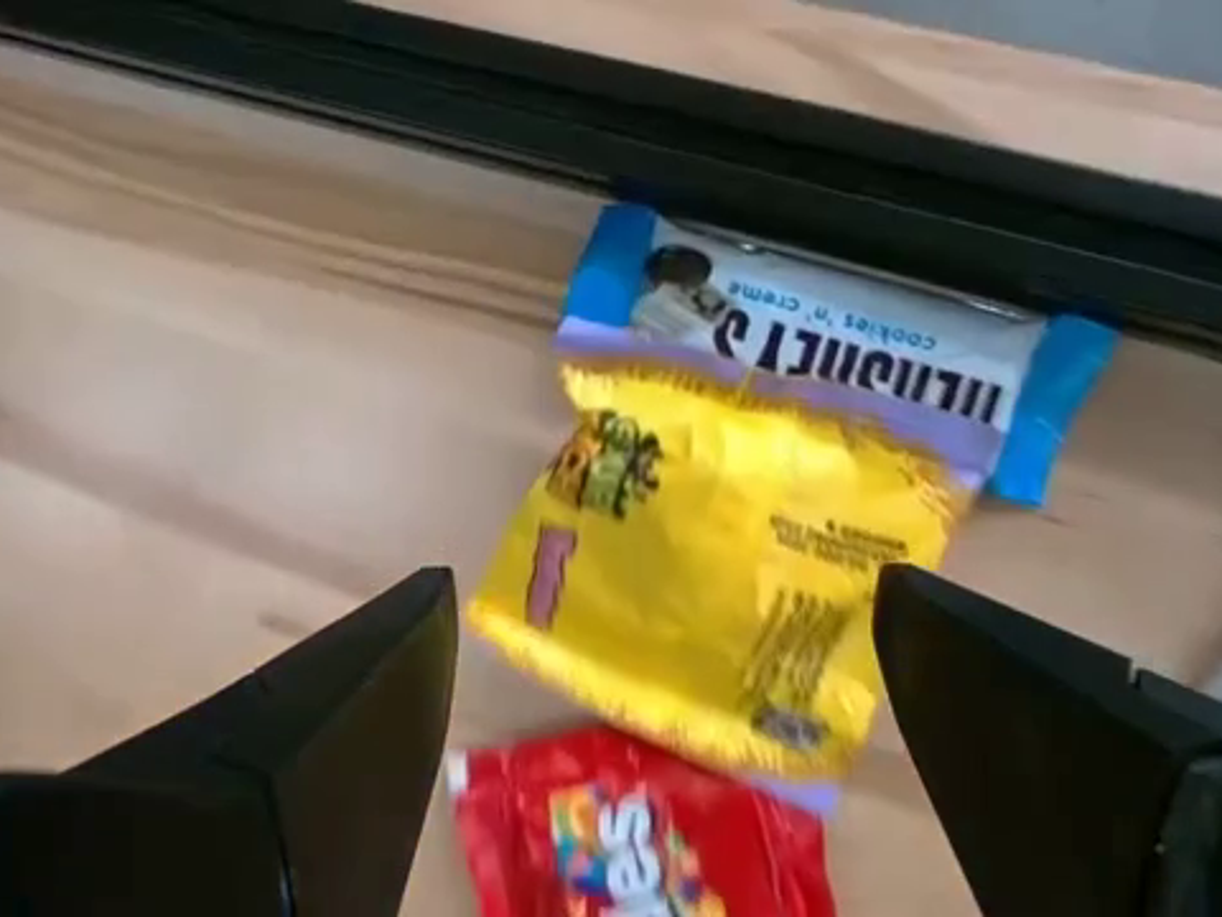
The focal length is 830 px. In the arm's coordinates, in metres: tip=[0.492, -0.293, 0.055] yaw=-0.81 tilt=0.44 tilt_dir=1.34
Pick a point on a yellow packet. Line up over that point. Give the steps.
Yellow packet: at (724, 574)
Where the gripper would land: (711, 565)
Offset right in the image ≈ 0.003 m
Offset up in the image ≈ -0.001 m
Image right, in the arm's axes = (cos(yaw), sin(yaw)) = (cos(-0.81), sin(-0.81)) = (0.689, -0.724)
Image up, in the arm's axes = (-sin(yaw), cos(yaw)) = (0.724, 0.689)
Move = offset right × image right + offset up × image up = 0.003 × (0.689, -0.724) + (-0.001) × (0.724, 0.689) = (0.001, -0.003) m
Target = tip + move = (0.492, -0.293) + (0.001, -0.003) = (0.493, -0.296) m
Distance to move = √(0.001² + (-0.003)²) = 0.003 m
Lined up to begin with (within 0.02 m)? 0.003 < 0.02, so yes
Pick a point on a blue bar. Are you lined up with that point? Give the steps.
Blue bar: at (826, 337)
Where the gripper would land: (711, 565)
Offset right in the image ≈ 0.020 m
Offset up in the image ≈ 0.040 m
Image right, in the arm's axes = (cos(yaw), sin(yaw)) = (cos(-0.81), sin(-0.81)) = (0.689, -0.724)
Image up, in the arm's axes = (-sin(yaw), cos(yaw)) = (0.724, 0.689)
Move = offset right × image right + offset up × image up = 0.020 × (0.689, -0.724) + 0.040 × (0.724, 0.689) = (0.043, 0.013) m
Target = tip + move = (0.492, -0.293) + (0.043, 0.013) = (0.535, -0.280) m
Distance to move = √(0.043² + 0.013²) = 0.045 m
Lined up (within 0.02 m)? 0.045 ≥ 0.02, so no
